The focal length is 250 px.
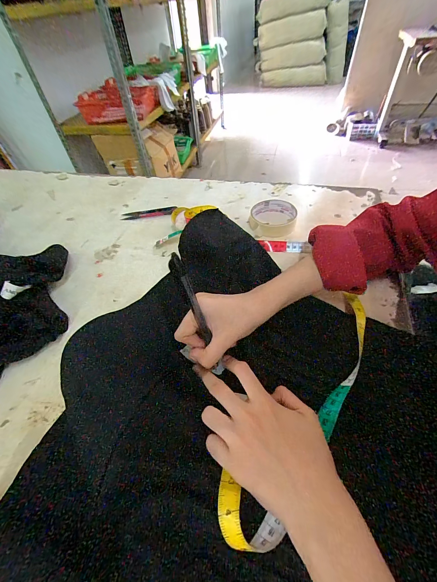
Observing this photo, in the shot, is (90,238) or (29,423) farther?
(90,238)

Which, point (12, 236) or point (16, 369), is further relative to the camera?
point (12, 236)

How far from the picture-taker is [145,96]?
1322 millimetres

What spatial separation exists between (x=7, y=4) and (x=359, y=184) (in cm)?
234.4

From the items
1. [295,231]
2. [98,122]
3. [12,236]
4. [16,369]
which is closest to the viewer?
[16,369]

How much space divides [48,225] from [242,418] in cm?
53.9

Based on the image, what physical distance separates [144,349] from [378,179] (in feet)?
7.451

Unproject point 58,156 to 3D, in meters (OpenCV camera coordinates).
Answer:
(-1.117, -0.935, 1.745)

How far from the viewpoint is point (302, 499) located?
0.182 m

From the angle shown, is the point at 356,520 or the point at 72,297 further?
the point at 72,297

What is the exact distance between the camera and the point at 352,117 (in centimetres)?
224.3

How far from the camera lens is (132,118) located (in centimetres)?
131.6

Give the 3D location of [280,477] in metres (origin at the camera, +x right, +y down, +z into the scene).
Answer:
(0.048, 0.144, 0.193)

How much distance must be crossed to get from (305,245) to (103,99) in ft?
4.784

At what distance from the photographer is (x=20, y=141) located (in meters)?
1.601

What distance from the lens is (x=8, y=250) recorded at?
18.90 inches

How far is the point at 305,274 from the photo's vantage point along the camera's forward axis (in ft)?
1.039

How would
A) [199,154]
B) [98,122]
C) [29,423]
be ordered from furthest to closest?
[199,154], [98,122], [29,423]

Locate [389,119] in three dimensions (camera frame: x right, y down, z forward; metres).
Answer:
(1.456, -1.467, 2.139)

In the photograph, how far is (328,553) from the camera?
6.39 inches

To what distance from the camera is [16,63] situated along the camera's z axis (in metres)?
1.266

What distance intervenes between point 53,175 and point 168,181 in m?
0.335

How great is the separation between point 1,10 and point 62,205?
4.274 ft
